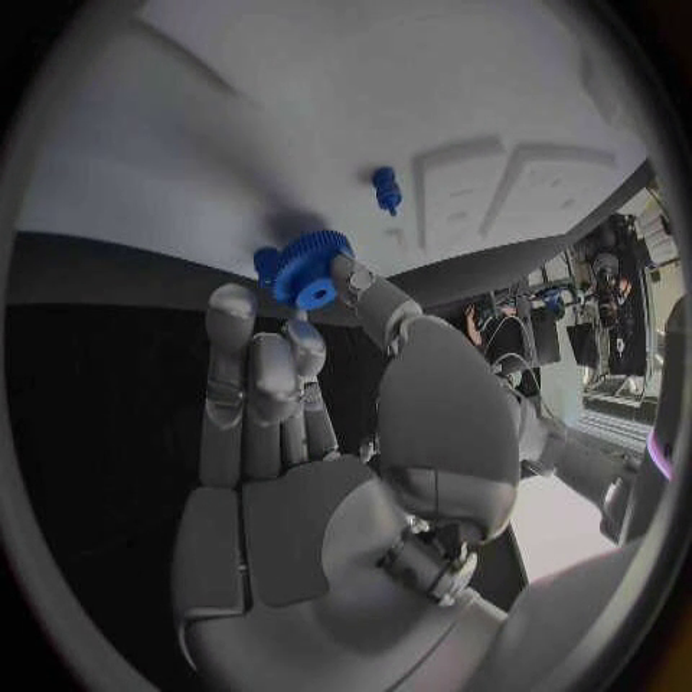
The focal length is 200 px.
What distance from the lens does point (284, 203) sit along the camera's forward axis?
0.103 m

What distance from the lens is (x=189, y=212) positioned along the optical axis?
8.2 centimetres

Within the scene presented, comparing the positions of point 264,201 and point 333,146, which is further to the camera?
point 264,201

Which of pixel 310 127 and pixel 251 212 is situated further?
pixel 251 212

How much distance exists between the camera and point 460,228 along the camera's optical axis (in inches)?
5.80

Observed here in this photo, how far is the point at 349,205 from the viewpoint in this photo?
0.116 metres

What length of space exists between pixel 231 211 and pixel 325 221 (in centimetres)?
6.4

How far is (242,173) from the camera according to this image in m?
0.074

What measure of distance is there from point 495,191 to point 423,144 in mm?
71

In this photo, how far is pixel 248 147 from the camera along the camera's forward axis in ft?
0.207

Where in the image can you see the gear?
(304, 268)

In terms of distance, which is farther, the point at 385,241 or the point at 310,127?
the point at 385,241

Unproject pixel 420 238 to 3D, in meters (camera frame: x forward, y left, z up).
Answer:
(0.168, -0.077, 0.082)

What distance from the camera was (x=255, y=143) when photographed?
6.2cm

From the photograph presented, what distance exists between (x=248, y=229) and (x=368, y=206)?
0.271ft

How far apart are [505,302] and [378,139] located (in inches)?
58.16

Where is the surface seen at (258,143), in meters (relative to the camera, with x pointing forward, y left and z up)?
(0.063, 0.035, 0.070)

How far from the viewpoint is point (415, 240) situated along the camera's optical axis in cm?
17.3
